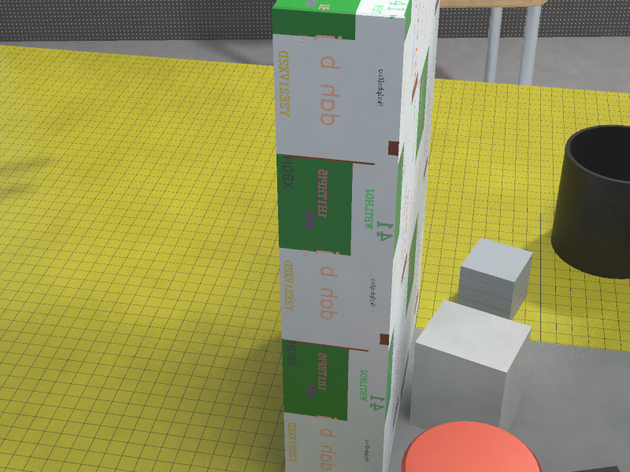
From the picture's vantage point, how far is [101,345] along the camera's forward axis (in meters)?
0.717

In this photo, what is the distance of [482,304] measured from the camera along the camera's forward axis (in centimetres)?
73.4

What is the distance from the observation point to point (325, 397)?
54.5 cm

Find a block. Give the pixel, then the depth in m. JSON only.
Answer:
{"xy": [468, 368], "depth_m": 0.599}

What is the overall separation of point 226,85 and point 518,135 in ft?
1.017

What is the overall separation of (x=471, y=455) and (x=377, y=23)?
0.715 feet

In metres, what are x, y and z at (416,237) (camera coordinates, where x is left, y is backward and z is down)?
(-0.064, -0.636, 0.001)

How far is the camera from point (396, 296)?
53.0 cm

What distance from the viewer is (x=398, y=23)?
0.415 metres

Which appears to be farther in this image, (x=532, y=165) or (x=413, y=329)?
(x=532, y=165)

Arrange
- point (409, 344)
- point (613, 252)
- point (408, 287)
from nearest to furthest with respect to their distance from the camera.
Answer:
point (408, 287), point (409, 344), point (613, 252)

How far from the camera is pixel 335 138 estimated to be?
17.81 inches

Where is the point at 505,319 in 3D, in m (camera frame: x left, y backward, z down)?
(-0.119, -0.626, 0.052)

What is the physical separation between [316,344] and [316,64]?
0.160 metres

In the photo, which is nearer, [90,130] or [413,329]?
[413,329]

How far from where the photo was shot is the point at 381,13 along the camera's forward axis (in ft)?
1.363

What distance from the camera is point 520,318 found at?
740mm

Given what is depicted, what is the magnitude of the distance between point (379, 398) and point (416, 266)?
159mm
